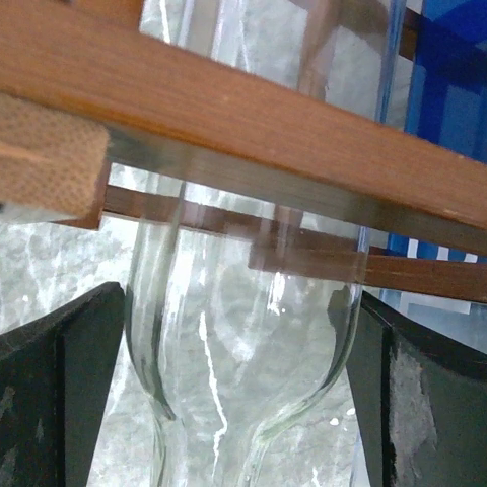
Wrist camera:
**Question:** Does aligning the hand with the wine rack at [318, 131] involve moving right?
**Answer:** Yes

